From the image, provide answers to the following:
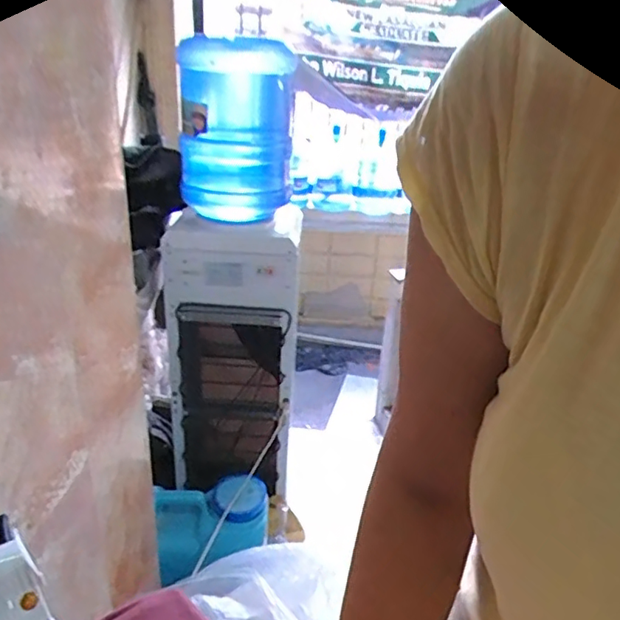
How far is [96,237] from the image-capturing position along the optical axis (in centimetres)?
76.3

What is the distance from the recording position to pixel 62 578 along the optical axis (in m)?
0.762

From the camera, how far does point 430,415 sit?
1.217 ft

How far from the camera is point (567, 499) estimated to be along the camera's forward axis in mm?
228

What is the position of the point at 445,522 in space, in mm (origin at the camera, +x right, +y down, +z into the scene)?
(90, 141, 372)

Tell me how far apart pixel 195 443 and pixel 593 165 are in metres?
1.481

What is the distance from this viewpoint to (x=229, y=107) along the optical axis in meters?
1.017

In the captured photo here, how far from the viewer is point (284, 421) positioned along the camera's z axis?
1.418m

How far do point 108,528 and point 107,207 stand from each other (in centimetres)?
50.0

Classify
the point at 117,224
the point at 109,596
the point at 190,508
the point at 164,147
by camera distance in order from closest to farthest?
the point at 117,224
the point at 109,596
the point at 190,508
the point at 164,147

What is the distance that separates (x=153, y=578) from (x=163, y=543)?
18.2 centimetres

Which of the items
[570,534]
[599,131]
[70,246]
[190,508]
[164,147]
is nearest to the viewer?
[599,131]

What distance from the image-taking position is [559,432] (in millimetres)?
226

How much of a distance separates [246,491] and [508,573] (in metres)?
1.044

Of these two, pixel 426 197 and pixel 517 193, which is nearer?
pixel 517 193

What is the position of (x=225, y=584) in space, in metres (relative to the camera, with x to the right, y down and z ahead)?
(-0.153, 0.498, 1.018)

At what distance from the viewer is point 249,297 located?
1305 mm

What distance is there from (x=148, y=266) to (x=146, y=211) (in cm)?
14.2

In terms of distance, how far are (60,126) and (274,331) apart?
78.3cm

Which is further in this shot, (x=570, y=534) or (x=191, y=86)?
(x=191, y=86)

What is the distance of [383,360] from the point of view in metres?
2.729

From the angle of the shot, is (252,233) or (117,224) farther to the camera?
(252,233)

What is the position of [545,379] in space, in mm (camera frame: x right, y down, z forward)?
(96, 28, 229)
